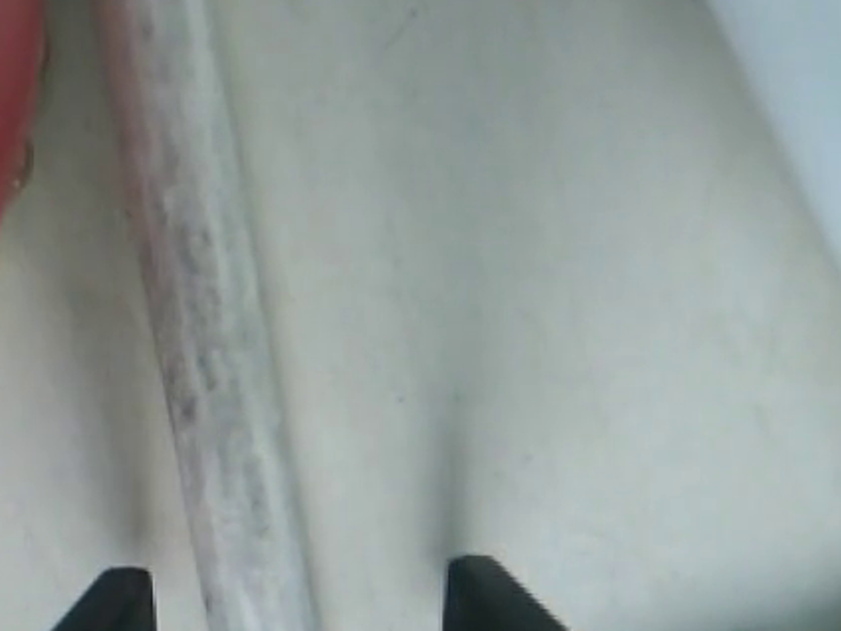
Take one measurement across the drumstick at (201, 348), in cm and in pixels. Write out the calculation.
Physical size: about 1.4 cm
Edge pixels: (157, 356), (269, 338)
Apparent size = sqrt((269 - 157)^2 + (356 - 338)^2) = 113 px
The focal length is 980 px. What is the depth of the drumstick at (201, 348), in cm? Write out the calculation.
Depth = focal length * physical size / apparent size = 980 * 1.4 / 113 = 12.1 cm
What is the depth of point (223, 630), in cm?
12.7
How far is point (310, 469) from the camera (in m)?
0.130
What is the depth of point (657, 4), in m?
0.118
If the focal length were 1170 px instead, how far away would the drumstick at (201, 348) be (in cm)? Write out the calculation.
Depth = focal length * physical size / apparent size = 1170 * 1.4 / 113 = 14.5 cm
